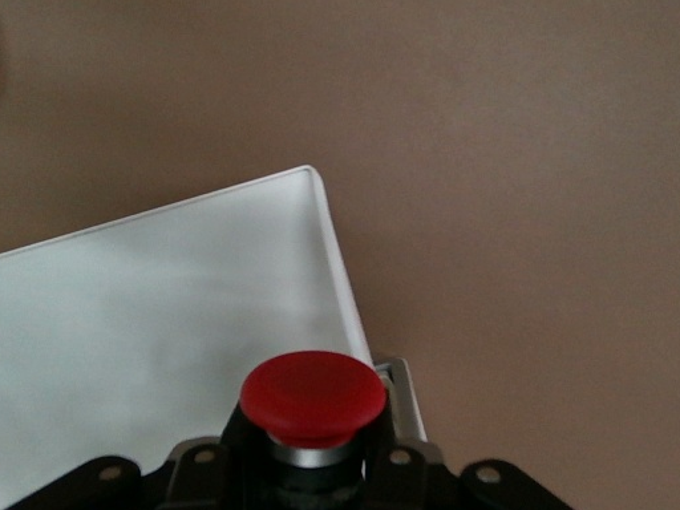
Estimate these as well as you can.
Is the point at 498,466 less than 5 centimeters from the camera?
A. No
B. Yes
A.
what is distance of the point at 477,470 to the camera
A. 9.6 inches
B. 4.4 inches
B.
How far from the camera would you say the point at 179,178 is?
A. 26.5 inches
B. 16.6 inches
B.
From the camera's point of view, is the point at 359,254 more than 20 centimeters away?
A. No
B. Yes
B.
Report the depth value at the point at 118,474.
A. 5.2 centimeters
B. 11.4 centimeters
B.
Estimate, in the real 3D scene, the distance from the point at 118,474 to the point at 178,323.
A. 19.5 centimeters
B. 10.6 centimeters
A.
